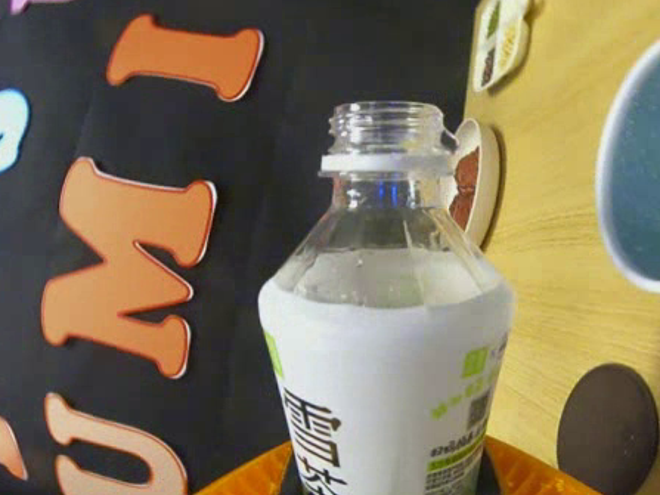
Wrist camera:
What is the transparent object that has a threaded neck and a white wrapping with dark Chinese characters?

It is a plastic bottle without its cap.

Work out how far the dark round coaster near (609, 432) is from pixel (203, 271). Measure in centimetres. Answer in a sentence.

The segment joining the dark round coaster near (609, 432) and pixel (203, 271) has a length of 63.5 cm.

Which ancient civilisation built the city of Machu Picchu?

The Inca civilisation

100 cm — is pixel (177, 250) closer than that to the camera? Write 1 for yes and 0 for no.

1

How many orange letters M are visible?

One

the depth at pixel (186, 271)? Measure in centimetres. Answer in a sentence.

As far as I can tell, pixel (186, 271) is 73.4 cm from the camera.

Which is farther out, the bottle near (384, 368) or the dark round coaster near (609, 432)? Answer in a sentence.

From the camera's viewpoint, the farther of the bottle near (384, 368) and the dark round coaster near (609, 432) is the dark round coaster.

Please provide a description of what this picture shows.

An uncapped clear bottle with a white label stands in front of a black area bearing large orange letters and a wood-coloured area with several dishes.

